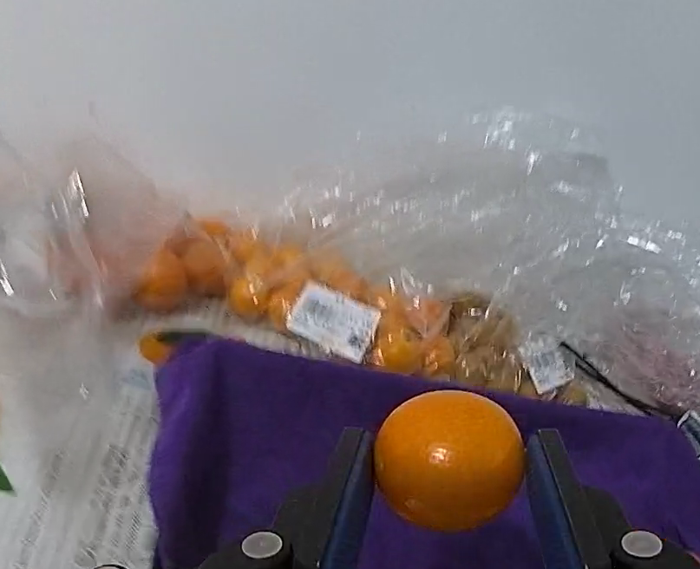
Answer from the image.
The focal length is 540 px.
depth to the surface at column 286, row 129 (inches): 15.9
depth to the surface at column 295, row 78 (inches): 15.3
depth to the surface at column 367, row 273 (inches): 15.2
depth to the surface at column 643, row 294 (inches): 17.1
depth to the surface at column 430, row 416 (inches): 4.4
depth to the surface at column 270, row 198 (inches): 16.0
